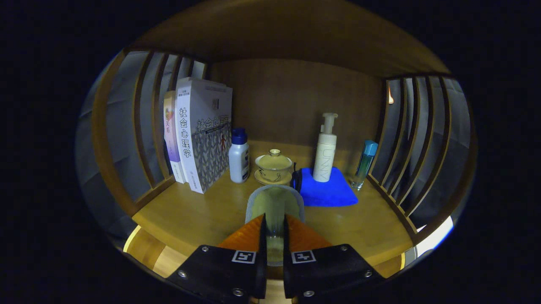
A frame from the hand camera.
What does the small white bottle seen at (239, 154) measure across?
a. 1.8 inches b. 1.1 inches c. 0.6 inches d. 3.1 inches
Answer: a. 1.8 inches
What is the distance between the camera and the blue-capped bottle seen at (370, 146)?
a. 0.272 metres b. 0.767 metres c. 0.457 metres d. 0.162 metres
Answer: a. 0.272 metres
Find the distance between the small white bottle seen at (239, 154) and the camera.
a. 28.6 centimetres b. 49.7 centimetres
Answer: a. 28.6 centimetres
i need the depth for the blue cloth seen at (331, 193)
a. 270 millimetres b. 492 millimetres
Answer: a. 270 millimetres
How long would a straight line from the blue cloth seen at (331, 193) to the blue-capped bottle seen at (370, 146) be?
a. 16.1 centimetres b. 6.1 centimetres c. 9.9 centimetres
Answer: a. 16.1 centimetres
